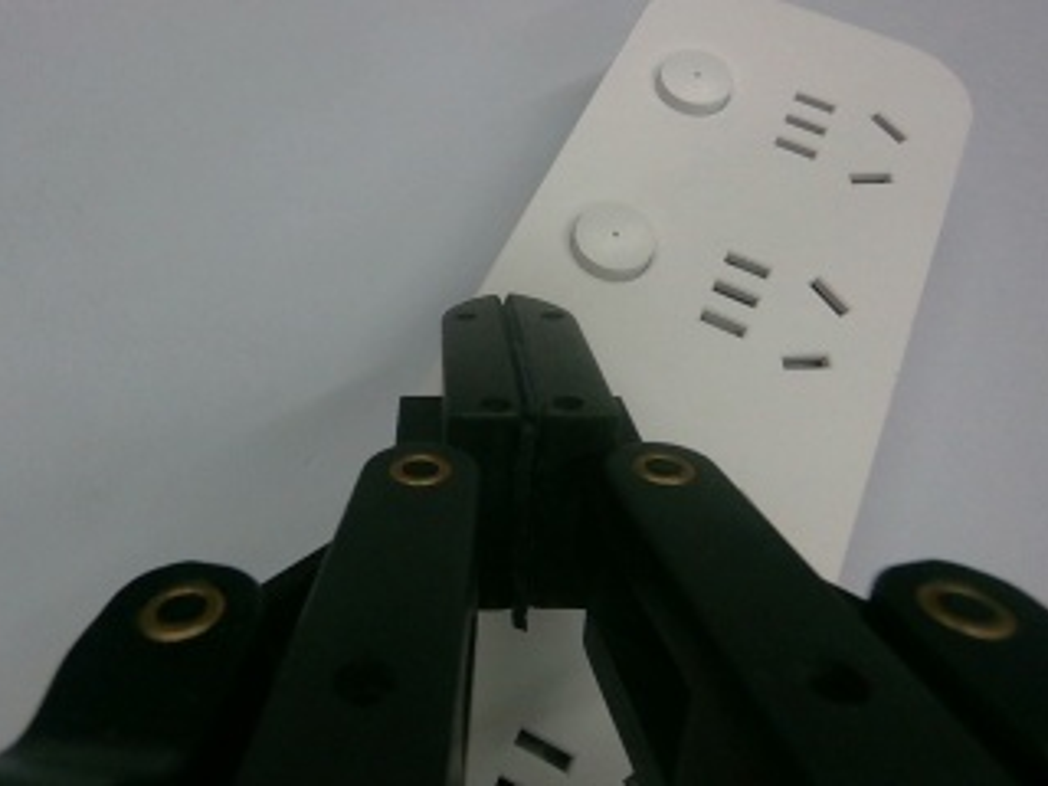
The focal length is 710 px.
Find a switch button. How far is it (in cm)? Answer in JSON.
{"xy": [614, 243], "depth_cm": 12.1}
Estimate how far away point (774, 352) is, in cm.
11.5
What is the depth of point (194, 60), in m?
0.187
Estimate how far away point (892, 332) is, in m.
0.117
